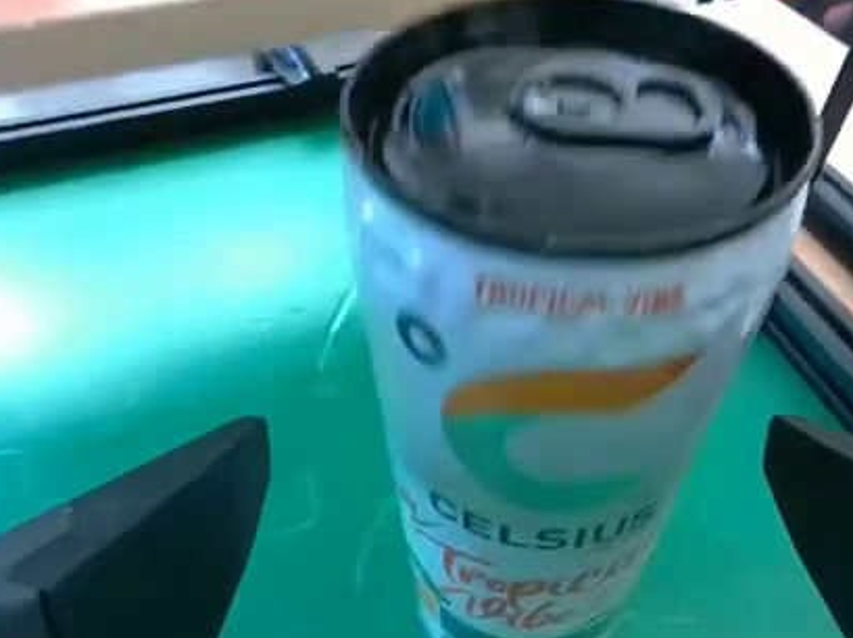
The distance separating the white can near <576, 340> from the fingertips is 3.8 cm.
